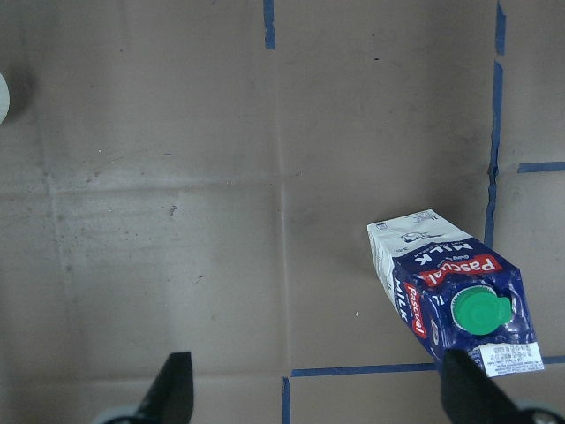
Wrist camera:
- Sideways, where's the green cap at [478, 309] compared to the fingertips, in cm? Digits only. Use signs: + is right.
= 11.8
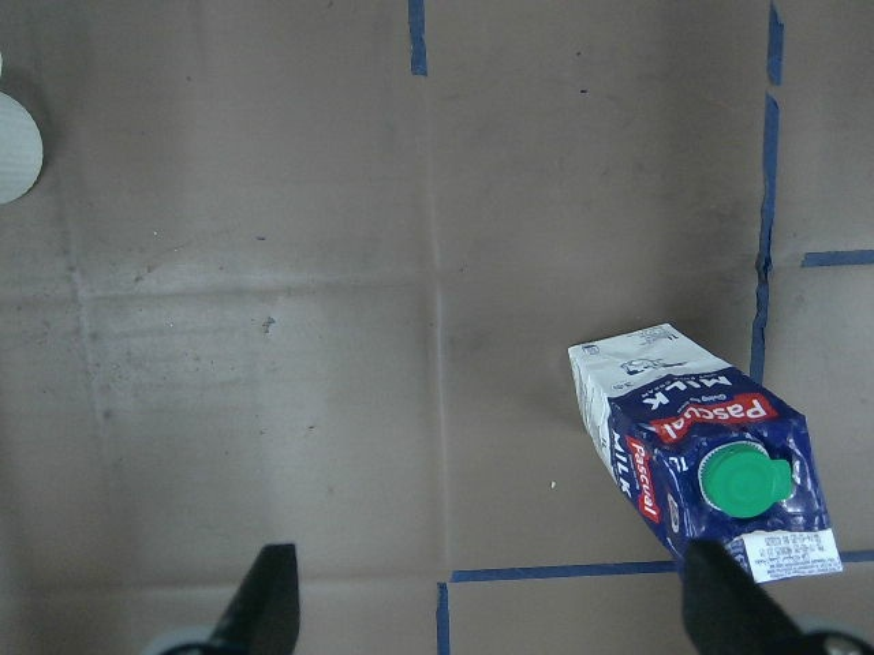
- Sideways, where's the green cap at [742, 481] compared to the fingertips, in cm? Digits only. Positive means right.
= 11.9
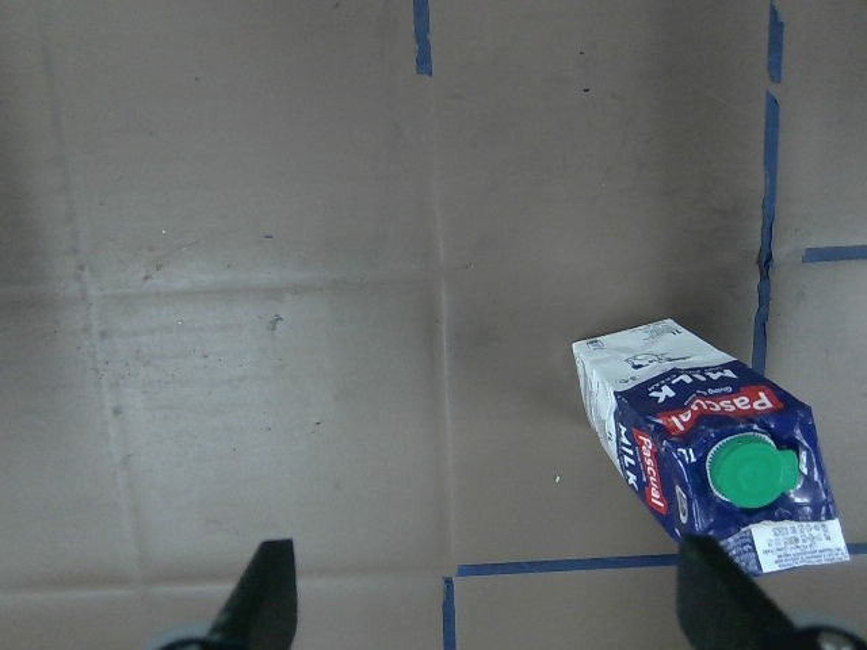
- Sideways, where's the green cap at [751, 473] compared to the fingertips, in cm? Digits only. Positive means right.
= 12.6
